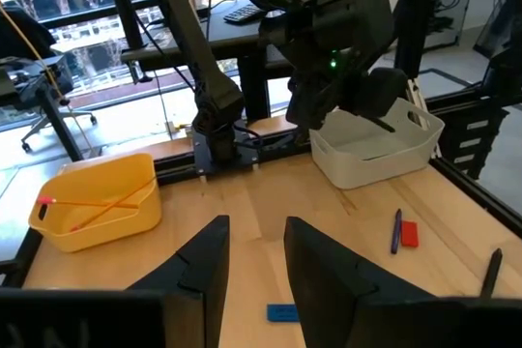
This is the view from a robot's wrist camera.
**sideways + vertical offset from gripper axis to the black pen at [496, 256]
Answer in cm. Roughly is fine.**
Right by 33 centimetres, down by 17 centimetres.

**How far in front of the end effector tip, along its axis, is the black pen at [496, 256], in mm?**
240 millimetres.

